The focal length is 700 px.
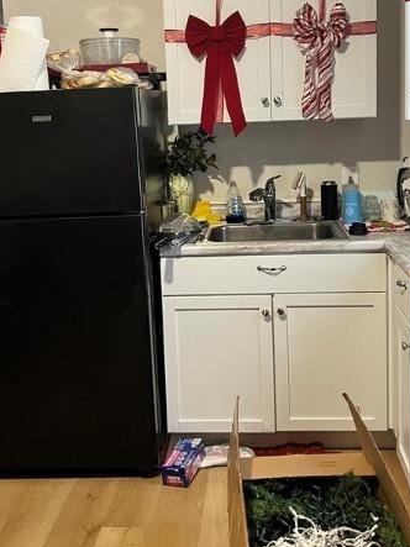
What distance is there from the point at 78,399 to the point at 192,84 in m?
1.33

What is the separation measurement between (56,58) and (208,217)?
37.6 inches

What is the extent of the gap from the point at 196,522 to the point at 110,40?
1.87 m

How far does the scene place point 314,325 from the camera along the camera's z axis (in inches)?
108

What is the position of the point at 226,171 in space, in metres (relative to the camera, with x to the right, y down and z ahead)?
(0.10, -0.48, 3.22)

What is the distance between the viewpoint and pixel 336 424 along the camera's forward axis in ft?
9.27

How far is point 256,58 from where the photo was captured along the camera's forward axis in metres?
2.79

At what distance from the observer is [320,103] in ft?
9.16

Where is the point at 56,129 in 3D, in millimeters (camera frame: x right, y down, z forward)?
(-538, -523, 2491)

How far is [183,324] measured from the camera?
2803mm

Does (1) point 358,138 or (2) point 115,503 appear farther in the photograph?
(1) point 358,138

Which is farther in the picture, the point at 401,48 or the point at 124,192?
the point at 401,48

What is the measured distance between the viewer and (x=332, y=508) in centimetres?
178

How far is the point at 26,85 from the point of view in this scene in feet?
8.30

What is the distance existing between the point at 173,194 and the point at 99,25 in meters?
0.86

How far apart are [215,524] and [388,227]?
133 centimetres

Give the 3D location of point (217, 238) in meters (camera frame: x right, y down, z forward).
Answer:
(0.06, -0.15, 3.07)

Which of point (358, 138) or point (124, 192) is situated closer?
point (124, 192)

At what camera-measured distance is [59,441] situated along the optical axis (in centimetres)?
279

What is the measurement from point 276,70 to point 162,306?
1.07m

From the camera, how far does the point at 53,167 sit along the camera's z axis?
252 centimetres
